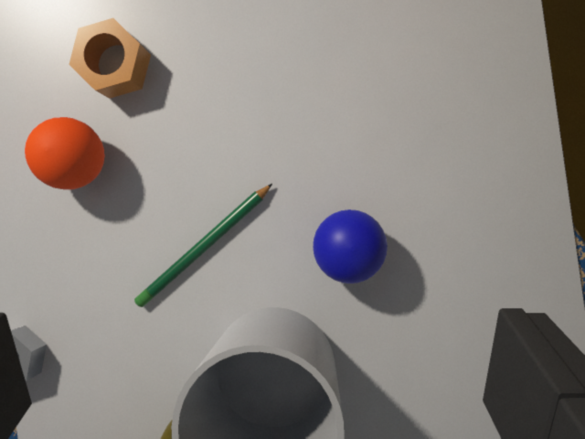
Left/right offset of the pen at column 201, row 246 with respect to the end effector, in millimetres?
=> From here, 48 mm left.
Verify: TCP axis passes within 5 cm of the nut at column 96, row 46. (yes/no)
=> no
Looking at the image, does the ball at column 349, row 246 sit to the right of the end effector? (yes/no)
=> yes
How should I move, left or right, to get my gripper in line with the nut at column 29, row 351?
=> For the nut at column 29, row 351, it's left.
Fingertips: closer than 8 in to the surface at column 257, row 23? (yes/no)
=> no
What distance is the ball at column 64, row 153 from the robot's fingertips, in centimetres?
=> About 20.9 cm straight-line.
